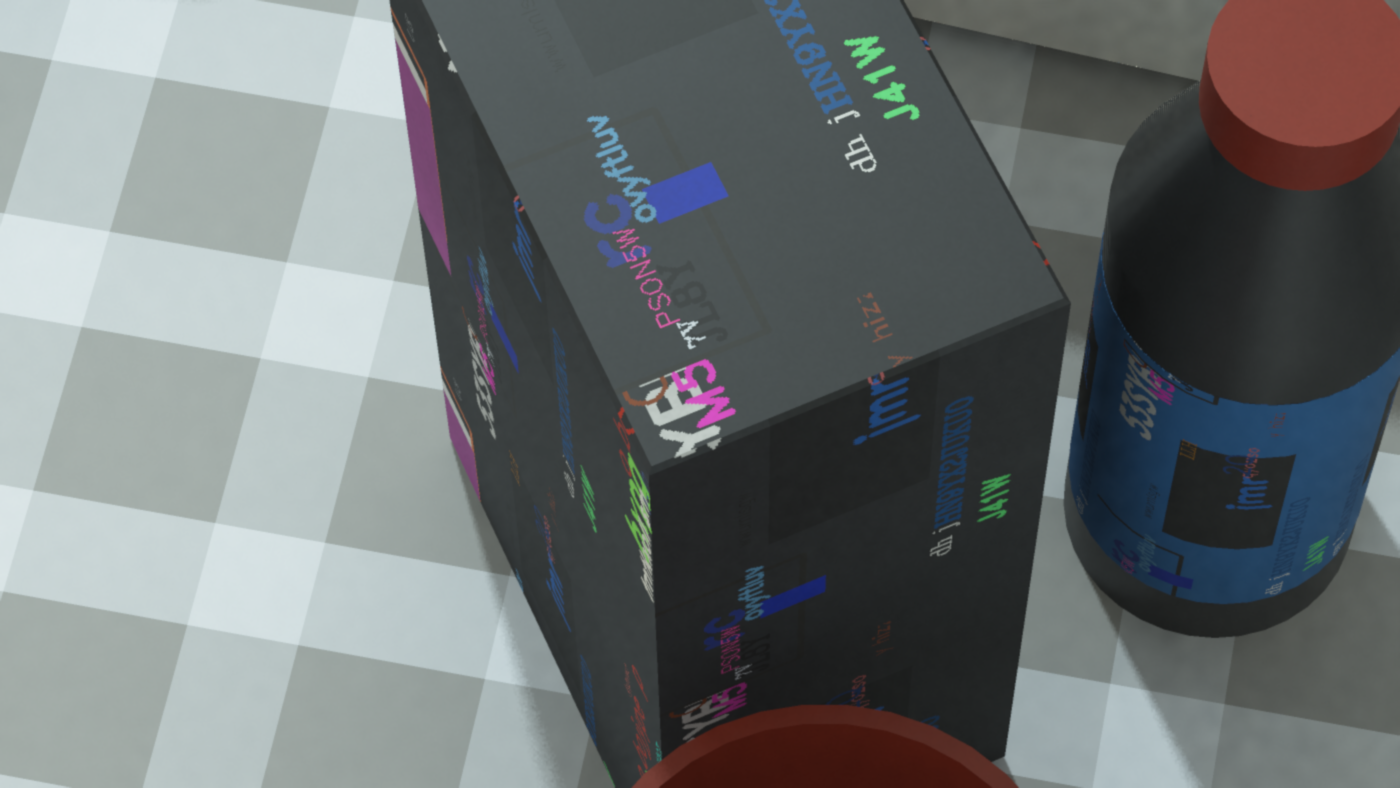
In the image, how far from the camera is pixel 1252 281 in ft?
2.142

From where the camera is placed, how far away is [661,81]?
61.2 centimetres

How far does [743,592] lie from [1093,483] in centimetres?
11.8

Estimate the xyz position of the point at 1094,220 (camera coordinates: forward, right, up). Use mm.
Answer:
(795, 73, 32)

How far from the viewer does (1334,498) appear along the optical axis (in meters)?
0.718

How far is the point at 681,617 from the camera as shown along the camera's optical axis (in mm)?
633

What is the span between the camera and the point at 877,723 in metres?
0.636

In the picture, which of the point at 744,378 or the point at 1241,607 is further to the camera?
the point at 1241,607

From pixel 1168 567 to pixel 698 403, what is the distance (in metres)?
0.169

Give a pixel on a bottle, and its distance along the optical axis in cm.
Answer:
[1244,324], 65.8 cm

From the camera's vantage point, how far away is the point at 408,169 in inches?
31.55

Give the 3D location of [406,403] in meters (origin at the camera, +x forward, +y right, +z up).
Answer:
(0.780, -0.053, -0.002)

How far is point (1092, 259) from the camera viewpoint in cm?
79.2

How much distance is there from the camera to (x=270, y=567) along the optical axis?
0.765 meters

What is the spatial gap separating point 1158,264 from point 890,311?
0.263ft

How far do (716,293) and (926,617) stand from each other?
0.098m

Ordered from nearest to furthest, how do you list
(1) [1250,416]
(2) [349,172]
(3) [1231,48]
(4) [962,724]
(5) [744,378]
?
(5) [744,378] → (3) [1231,48] → (1) [1250,416] → (4) [962,724] → (2) [349,172]

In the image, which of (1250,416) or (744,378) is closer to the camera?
(744,378)
